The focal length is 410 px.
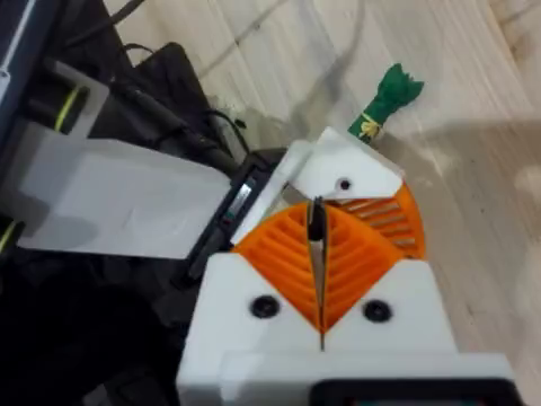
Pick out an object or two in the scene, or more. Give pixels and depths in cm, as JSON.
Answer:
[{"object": "vegetable", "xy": [389, 96], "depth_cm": 35.7}, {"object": "holder", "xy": [339, 175], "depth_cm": 22.4}]

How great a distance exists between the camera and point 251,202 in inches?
9.14

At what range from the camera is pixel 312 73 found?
0.405 metres

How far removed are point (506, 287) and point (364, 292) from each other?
11.30 inches

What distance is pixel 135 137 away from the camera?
264 millimetres

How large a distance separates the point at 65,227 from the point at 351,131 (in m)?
0.264

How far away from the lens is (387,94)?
35.7 centimetres

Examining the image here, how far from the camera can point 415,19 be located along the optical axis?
35.9cm

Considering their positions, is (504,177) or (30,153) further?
(504,177)

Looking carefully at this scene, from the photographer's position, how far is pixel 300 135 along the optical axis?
0.422 metres

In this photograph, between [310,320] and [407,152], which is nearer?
[310,320]

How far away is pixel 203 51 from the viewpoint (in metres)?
0.451

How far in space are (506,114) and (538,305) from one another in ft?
0.578

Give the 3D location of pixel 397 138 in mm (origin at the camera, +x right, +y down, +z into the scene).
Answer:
(121, -62, 382)

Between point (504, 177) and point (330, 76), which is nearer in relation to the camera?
point (504, 177)

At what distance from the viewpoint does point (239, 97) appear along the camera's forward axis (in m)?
0.442

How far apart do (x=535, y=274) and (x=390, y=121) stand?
19.3cm

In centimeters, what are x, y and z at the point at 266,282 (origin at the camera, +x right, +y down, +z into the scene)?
(-0.1, 3.0, 15.6)
